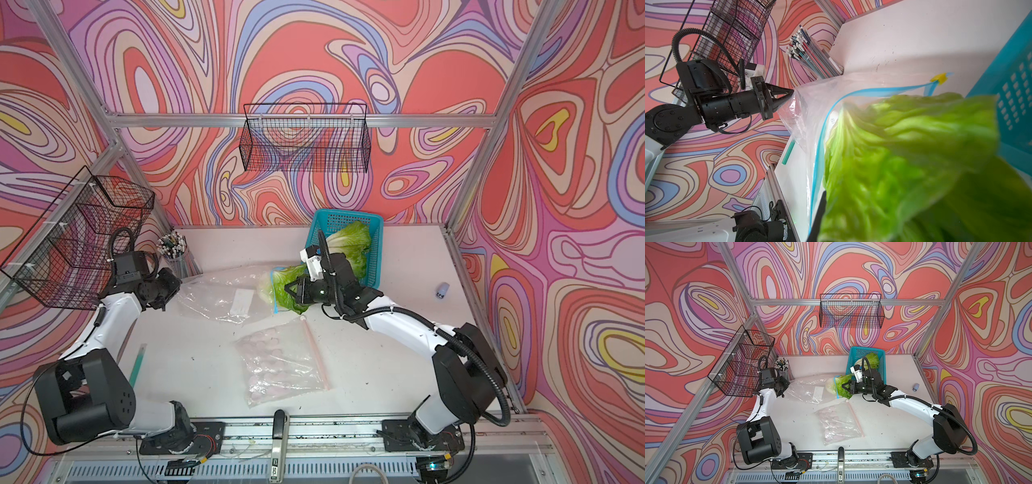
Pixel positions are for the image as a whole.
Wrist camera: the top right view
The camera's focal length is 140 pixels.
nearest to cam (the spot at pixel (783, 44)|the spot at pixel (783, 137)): the spot at pixel (783, 44)
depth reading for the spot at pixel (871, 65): 39.7cm
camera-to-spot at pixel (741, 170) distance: 59.1cm
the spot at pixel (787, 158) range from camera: 56.5cm
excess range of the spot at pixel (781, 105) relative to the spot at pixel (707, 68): 9.7cm
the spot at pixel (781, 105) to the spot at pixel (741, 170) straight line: 40.8cm
